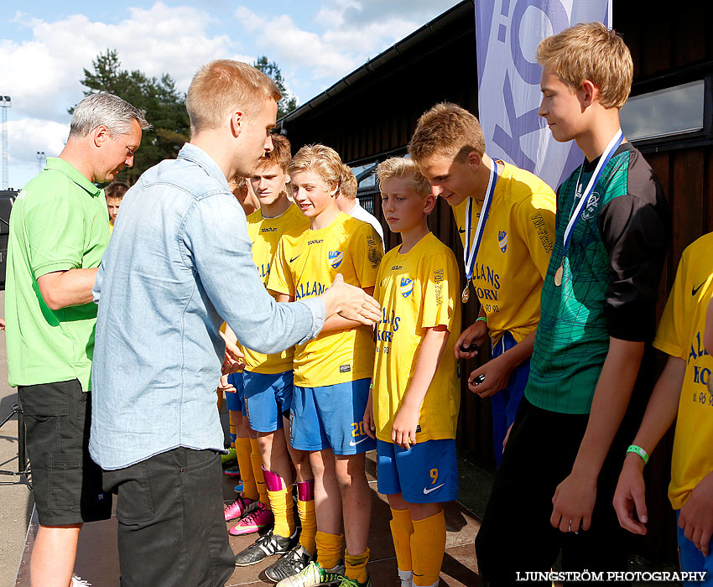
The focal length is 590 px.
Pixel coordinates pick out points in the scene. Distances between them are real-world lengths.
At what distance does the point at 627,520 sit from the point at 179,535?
133 cm

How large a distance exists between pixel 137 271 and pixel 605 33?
5.25ft

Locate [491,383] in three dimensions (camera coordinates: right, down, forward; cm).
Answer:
(54, 36, 236)

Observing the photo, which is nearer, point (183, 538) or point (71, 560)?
point (183, 538)

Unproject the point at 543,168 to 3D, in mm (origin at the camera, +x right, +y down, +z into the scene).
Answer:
(889, -590, 2777)

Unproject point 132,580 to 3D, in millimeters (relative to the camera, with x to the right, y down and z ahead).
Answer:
(-690, 886, 1808)

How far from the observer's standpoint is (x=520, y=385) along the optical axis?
2.36 metres

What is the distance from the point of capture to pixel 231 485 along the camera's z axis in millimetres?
4762

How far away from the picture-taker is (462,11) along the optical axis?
4320 millimetres

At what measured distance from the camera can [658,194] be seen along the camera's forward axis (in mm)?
1669

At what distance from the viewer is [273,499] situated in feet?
11.8

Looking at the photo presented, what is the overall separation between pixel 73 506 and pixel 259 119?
1.82 metres

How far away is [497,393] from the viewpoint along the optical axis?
2.51m

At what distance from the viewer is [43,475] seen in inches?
99.0

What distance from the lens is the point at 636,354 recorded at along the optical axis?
1.65 metres

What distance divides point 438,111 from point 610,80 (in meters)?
0.95

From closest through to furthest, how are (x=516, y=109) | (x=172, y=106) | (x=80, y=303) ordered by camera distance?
(x=80, y=303) → (x=516, y=109) → (x=172, y=106)

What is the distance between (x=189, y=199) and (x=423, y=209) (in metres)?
1.37

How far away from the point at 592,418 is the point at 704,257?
0.57 m

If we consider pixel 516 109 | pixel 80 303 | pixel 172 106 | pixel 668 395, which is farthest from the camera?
pixel 172 106

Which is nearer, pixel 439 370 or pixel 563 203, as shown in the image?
pixel 563 203

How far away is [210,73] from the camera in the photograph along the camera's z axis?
2002 millimetres
